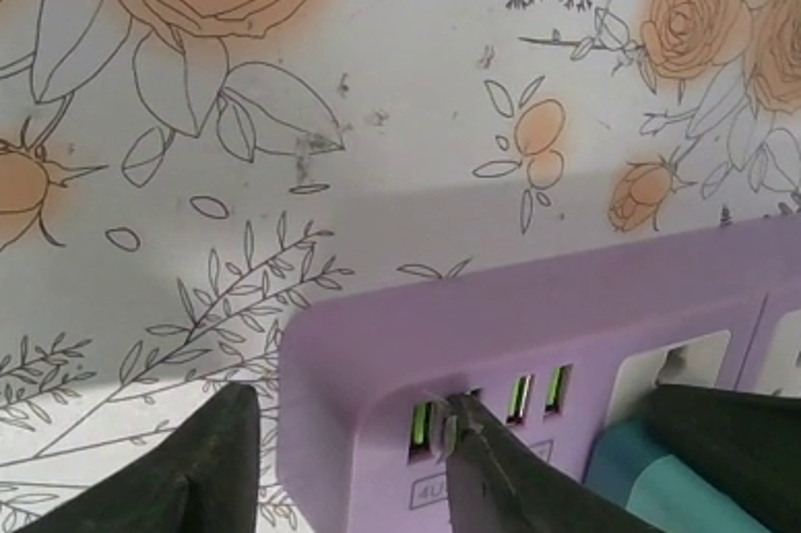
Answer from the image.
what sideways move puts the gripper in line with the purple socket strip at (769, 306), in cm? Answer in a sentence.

I need to move sideways to line up with the purple socket strip at (769, 306), and the move is 9.5 centimeters to the right.

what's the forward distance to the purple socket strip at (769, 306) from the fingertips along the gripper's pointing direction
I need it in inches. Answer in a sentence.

The forward distance from the fingertips along the tool axis to the purple socket strip at (769, 306) is 1.4 inches.

